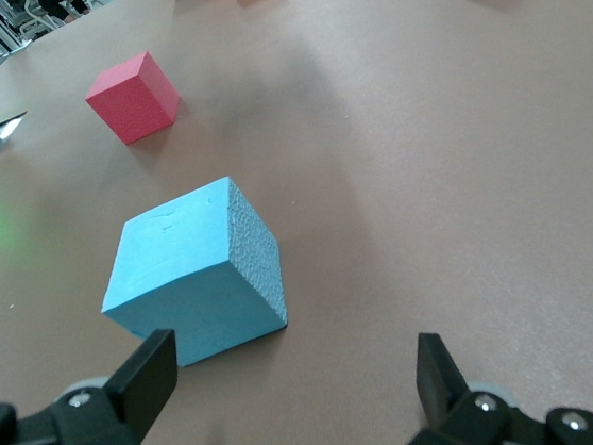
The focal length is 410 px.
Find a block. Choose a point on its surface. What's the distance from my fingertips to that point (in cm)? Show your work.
Where the fingertips would meet: pixel (300, 341), depth ≈ 16.4 cm
Block: pixel (193, 270), depth ≈ 17.0 cm
Forward = object depth − fingertip depth = 17.0 − 16.4 = 0.6 cm
Right of the fingertips ≈ -4.5 cm
Down from the fingertips ≈ -2.7 cm
Distance = √(forward² + right² + down²) = √(0.6² + (-4.5)² + (-2.7)²) = 5.3 cm
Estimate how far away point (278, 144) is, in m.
0.323
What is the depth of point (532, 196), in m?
0.208
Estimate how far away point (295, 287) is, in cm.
22.2
